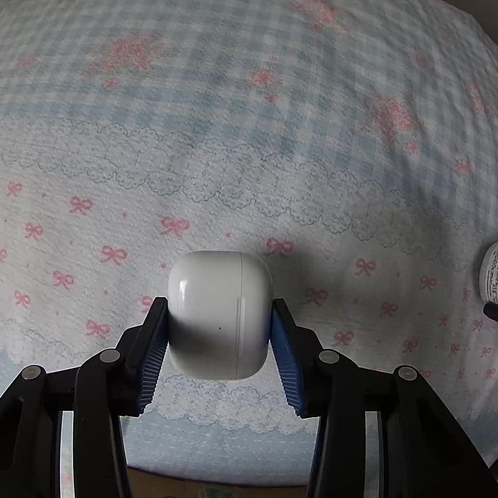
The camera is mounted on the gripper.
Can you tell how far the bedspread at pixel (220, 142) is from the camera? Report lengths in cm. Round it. 16 cm
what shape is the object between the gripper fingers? rounded square
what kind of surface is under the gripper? patterned fabric with bows, lace and gingham
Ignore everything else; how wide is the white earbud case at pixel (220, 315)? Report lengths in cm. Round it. 4 cm
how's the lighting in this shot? It's fairly dim, with soft shadows and darker corners.
